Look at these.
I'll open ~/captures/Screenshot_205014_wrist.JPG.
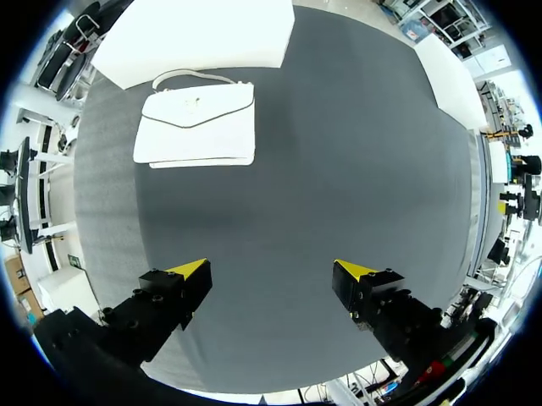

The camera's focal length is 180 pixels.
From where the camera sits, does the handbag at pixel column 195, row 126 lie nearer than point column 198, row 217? Yes.
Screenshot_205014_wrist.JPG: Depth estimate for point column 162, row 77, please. 0.265m.
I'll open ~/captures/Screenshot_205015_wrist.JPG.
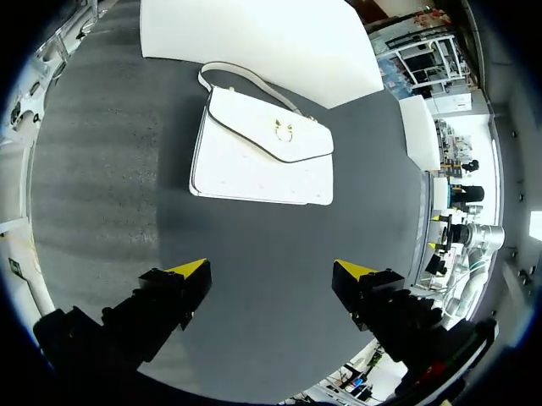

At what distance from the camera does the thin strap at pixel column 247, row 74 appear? 0.243m.
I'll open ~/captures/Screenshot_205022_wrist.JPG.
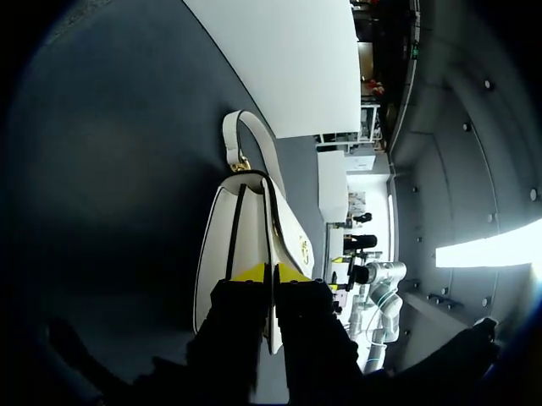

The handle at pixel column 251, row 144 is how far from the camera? 0.227m.
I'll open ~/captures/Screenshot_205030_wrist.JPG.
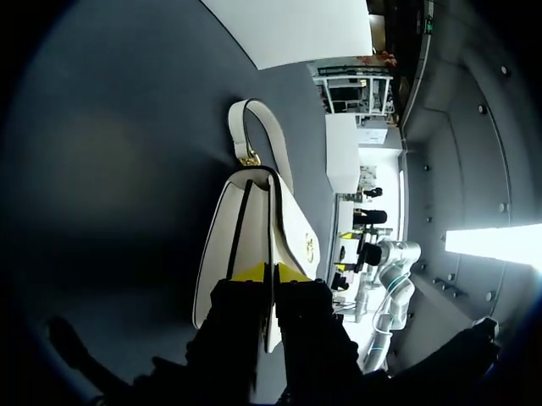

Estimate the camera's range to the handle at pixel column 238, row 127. 0.153m.
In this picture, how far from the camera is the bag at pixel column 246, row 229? 0.129m.
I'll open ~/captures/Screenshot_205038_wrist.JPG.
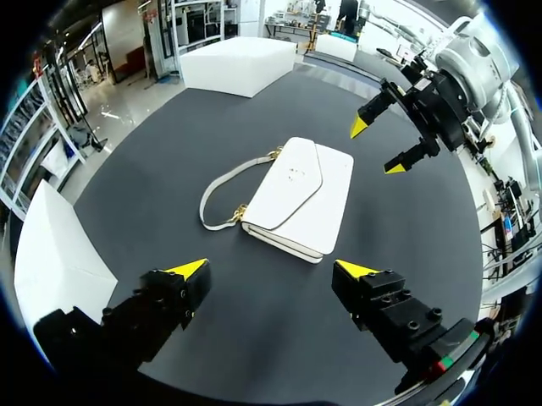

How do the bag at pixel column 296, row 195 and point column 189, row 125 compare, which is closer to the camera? The bag at pixel column 296, row 195.
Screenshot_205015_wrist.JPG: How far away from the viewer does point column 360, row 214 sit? 0.423m.
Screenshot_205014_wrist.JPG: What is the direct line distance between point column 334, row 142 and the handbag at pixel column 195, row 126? 0.253m.
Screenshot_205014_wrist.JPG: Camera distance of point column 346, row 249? 0.340m.
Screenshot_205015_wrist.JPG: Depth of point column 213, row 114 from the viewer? 0.171m.
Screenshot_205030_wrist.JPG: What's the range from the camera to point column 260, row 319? 0.062m.
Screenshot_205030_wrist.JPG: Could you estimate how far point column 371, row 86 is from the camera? 2.406m.
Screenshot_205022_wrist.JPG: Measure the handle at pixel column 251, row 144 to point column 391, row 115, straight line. 5.083m.
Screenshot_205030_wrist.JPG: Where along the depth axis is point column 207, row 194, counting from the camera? 0.138m.
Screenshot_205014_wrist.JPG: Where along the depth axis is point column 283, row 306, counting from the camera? 0.333m.
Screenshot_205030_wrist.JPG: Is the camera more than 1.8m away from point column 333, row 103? Yes.
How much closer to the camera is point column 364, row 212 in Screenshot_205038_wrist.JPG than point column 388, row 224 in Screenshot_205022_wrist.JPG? 4.311m.
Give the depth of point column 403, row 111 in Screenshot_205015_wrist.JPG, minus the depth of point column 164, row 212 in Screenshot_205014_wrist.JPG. 0.339m.
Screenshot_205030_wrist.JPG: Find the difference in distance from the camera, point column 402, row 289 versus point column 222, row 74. 0.337m.
